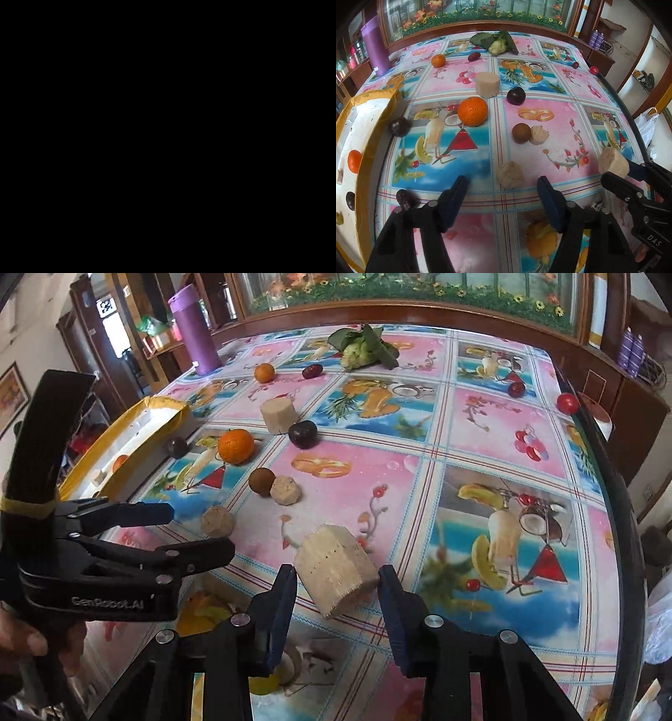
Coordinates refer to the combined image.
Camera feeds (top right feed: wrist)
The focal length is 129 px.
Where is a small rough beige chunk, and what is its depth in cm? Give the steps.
Location: (510, 176)
Opposite edges: (497, 178), (523, 171)
Size in the image = sqrt((523 - 497)^2 + (178 - 171)^2) = 27 px
Actual size ≈ 2.4 cm
Depth = focal length * actual size / size in the image = 129 * 2.4 / 27 = 11.5 cm
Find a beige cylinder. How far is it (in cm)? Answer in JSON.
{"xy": [487, 84], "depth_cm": 15.4}
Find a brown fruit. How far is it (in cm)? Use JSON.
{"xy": [521, 133], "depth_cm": 13.2}
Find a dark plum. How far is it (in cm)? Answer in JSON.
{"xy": [515, 96], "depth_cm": 16.0}
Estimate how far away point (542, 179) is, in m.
0.107
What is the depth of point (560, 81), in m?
0.226
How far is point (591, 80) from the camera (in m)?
0.260
